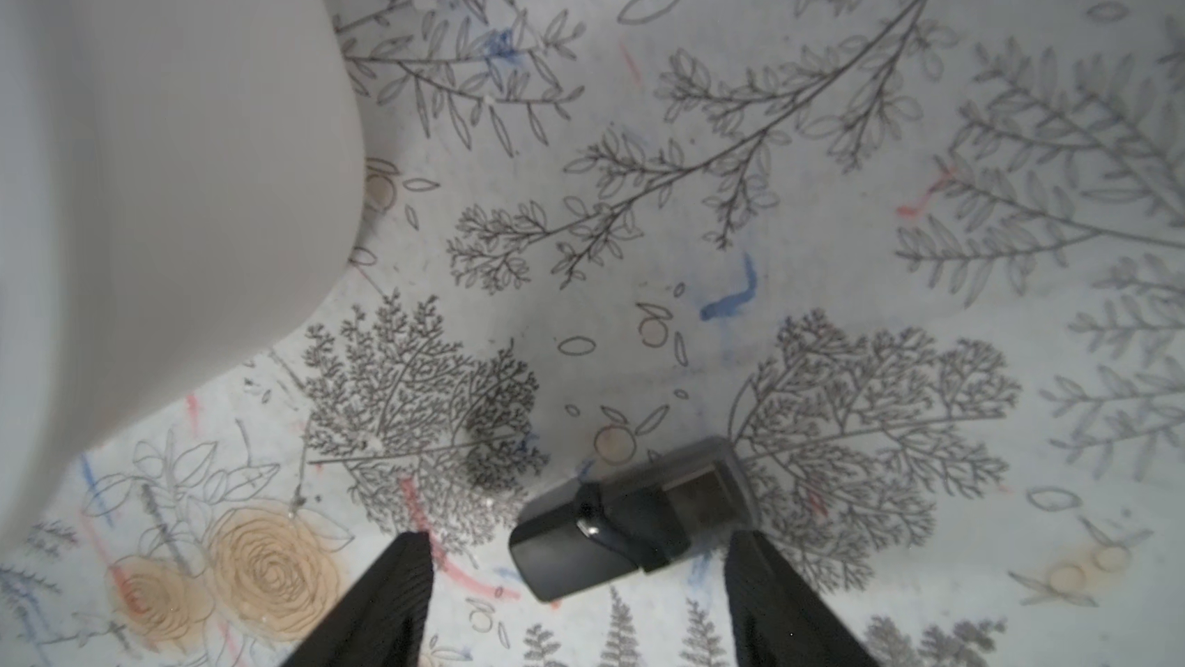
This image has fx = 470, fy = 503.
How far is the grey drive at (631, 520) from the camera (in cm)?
10.2
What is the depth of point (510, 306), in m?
0.101
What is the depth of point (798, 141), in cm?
8.7
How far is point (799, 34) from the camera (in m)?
0.084
